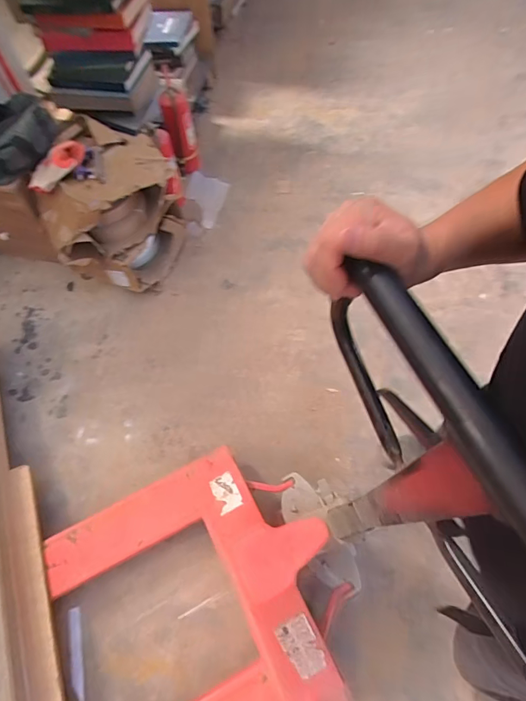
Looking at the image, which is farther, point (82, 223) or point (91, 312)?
point (91, 312)

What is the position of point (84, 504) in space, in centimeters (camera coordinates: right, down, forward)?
(-60.9, 51.7, 137.1)

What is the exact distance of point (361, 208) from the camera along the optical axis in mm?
320

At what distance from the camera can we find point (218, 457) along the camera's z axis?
50.05 inches

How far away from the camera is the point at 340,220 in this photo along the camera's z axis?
0.310 m

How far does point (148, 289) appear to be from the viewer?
164.2cm

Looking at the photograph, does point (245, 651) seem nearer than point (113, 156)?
Yes

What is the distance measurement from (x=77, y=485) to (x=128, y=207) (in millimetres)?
1018

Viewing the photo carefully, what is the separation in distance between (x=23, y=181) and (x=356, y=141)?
1568mm

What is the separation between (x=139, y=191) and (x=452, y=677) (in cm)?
172.2

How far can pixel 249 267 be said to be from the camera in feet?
5.633

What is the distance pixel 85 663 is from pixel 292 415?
3.092ft

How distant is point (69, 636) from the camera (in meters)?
1.222

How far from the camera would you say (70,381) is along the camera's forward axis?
152.5 cm

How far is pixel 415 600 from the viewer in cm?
125.7

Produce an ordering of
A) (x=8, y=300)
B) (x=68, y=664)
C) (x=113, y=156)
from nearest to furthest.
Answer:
(x=68, y=664) < (x=113, y=156) < (x=8, y=300)

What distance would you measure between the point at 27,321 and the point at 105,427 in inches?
22.98

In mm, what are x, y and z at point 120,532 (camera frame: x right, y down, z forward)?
(-428, 536, 1225)

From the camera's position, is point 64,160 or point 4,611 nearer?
point 4,611

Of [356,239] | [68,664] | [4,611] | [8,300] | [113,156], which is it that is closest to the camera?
[356,239]

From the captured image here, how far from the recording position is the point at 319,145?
6.662 ft

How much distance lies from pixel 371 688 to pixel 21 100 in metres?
1.997

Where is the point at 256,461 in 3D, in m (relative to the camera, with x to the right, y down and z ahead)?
(-0.028, 0.368, 1.422)
